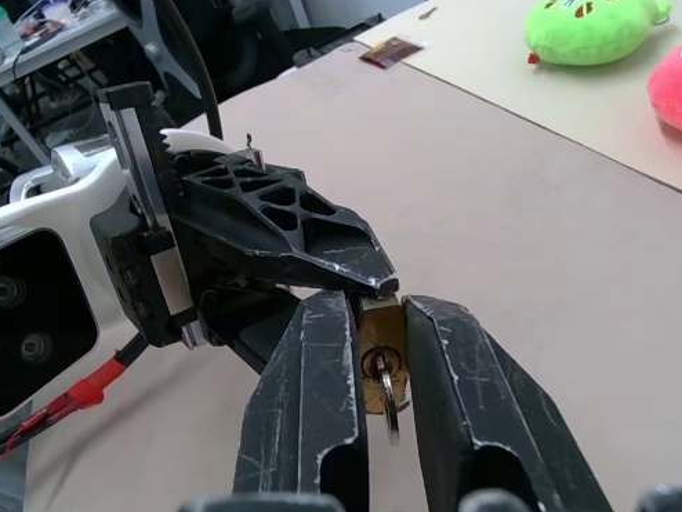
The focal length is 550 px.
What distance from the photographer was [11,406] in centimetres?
14.4

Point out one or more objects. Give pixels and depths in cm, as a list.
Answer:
- key [384,377]: 10.0 cm

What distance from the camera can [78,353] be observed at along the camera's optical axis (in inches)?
6.26

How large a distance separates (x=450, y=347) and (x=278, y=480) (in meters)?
0.030

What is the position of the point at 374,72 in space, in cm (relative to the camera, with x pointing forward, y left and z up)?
(56.5, -3.4, 18.6)

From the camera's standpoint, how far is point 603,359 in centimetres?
24.3

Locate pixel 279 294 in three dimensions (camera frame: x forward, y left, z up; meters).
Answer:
(0.180, 0.020, -0.013)

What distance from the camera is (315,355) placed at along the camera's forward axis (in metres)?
0.074

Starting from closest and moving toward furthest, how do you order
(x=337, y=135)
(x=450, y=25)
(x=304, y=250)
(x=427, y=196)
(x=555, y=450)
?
(x=555, y=450) < (x=304, y=250) < (x=427, y=196) < (x=337, y=135) < (x=450, y=25)

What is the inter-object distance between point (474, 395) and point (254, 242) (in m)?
0.077

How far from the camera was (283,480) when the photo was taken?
0.060 metres

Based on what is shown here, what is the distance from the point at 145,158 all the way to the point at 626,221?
26.2cm

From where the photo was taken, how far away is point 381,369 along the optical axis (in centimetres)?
10.0

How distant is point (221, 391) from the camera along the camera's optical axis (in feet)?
1.002

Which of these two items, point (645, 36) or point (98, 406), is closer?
point (98, 406)

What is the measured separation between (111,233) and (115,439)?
0.657 ft

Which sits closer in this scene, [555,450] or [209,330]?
[555,450]

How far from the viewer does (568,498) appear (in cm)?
6.0
